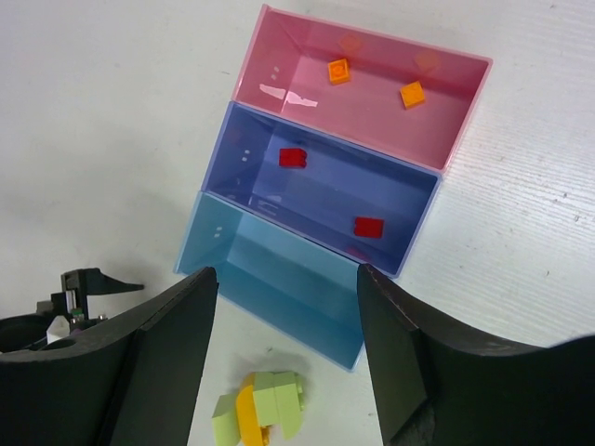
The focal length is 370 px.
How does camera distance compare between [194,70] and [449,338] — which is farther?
[194,70]

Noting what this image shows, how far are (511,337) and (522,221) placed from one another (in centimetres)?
9.1

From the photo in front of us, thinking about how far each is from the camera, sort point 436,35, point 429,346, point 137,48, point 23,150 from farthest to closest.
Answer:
point 23,150 → point 137,48 → point 436,35 → point 429,346

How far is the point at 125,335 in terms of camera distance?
79 mm

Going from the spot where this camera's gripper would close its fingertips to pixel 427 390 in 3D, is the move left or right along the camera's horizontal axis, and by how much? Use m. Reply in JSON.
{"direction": "right", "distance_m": 0.029}

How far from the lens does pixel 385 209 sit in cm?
31.1

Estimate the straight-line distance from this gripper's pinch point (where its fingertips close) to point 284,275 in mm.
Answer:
202

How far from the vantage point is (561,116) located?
266 millimetres

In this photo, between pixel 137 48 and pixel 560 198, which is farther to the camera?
pixel 137 48

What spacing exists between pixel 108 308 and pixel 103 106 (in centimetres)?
24.1

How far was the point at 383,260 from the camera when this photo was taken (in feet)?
0.908

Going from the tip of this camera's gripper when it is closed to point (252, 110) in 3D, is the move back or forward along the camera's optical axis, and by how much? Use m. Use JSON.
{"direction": "forward", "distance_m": 0.130}

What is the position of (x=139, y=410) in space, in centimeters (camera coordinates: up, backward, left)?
(-4.0, -7.8, 3.4)

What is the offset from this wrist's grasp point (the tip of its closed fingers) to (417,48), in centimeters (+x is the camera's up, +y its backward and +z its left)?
(13.5, -8.9, -8.3)

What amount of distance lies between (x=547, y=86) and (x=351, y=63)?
15.0cm

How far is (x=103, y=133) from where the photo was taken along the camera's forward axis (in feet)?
1.421

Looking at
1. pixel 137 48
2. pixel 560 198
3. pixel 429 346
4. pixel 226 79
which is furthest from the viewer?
pixel 137 48

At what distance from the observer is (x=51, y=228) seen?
47.2 centimetres

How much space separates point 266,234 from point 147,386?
274 mm

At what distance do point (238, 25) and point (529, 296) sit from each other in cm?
35.6

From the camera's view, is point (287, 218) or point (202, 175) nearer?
point (287, 218)

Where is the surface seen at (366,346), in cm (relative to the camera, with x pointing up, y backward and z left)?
(-4.2, -12.8, -2.4)

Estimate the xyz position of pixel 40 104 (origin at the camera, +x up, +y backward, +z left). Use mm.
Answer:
(158, -473, 337)

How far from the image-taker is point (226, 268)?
1.154ft

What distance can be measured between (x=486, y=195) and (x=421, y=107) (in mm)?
88

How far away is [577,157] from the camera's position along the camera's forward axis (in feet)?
0.864

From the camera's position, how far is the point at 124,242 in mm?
427
